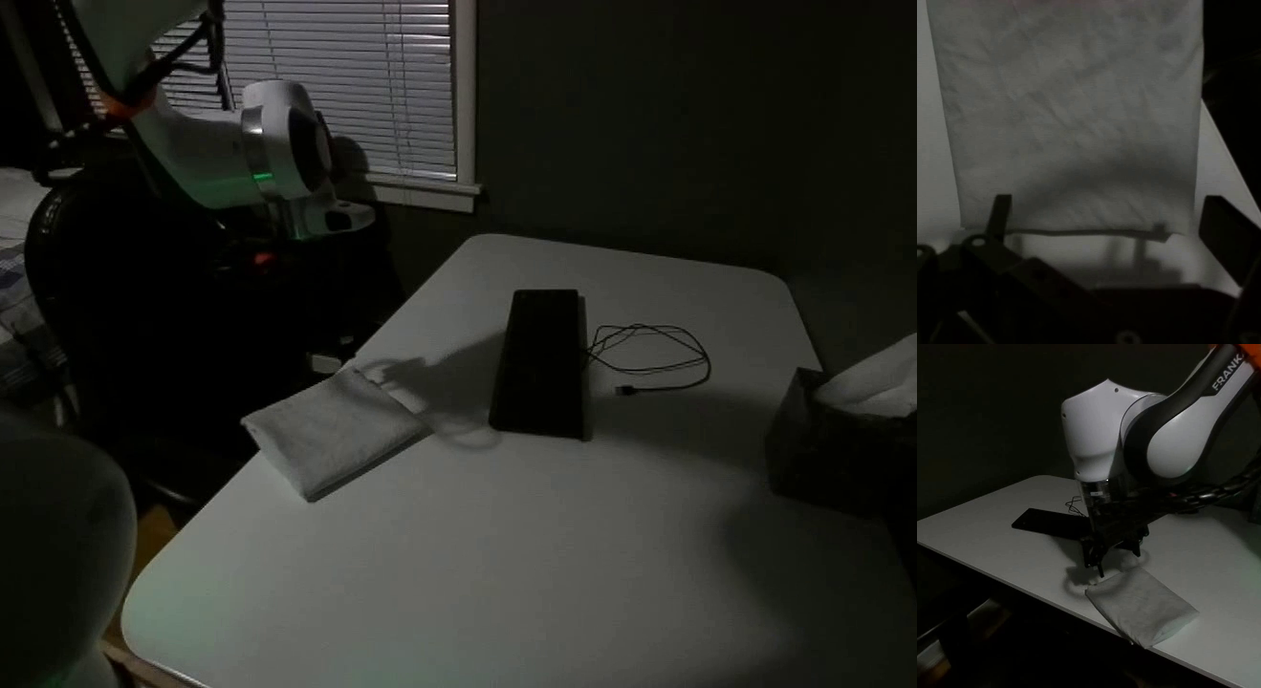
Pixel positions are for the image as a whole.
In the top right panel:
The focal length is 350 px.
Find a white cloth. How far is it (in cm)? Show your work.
Pixel: (1075, 109)
Edge pixels: (945, 116), (1198, 116)
Apparent size = 1198 - 945 = 253 px
True size: about 17.6 cm
Distance = focal length * true size / apparent size = 350 * 17.6 / 253 = 24.3 cm
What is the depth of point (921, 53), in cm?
27.3
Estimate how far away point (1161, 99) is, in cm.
21.9
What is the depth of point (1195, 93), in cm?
21.4
